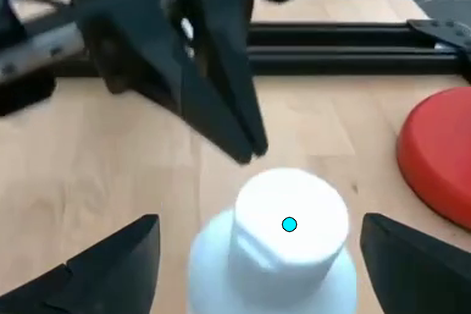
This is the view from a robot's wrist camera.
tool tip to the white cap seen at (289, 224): 21mm.
